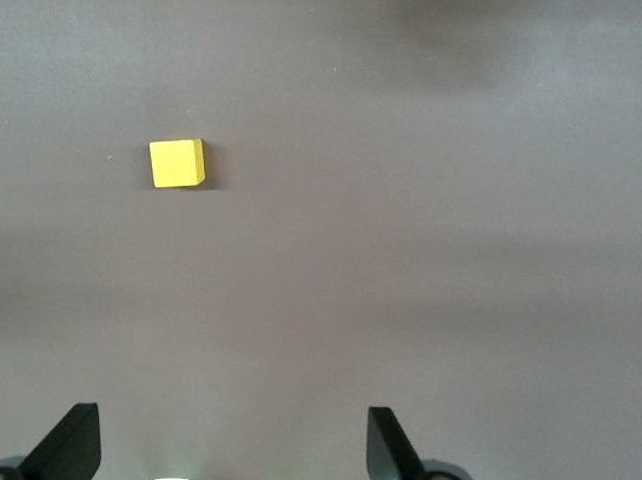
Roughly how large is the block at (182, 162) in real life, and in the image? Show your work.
Real size ≈ 5.6 cm
Edge pixels: (152, 165), (202, 161)
Size in the image = √((202 − 152)² + (165 − 161)²) = 50 px
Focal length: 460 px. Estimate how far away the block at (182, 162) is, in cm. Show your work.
Distance = focal length × real size / size in the image = 460 × 5.6 / 50 = 51.5 cm
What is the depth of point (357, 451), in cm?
65.2
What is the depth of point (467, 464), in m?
0.648
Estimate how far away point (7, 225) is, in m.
0.583
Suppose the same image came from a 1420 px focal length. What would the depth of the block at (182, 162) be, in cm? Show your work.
Distance = focal length × real size / size in the image = 1420 × 5.6 / 50 = 159.0 cm
